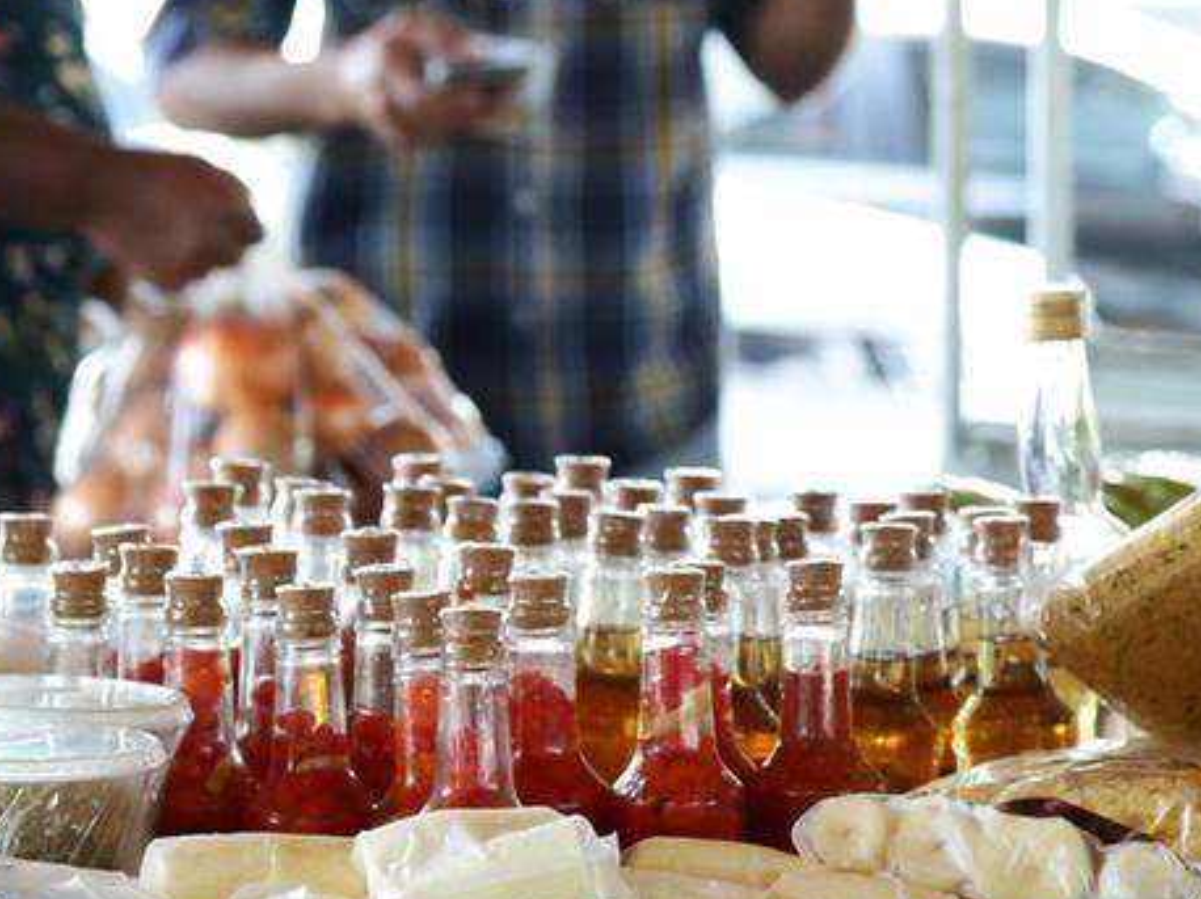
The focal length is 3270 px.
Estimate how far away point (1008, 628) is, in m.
2.092
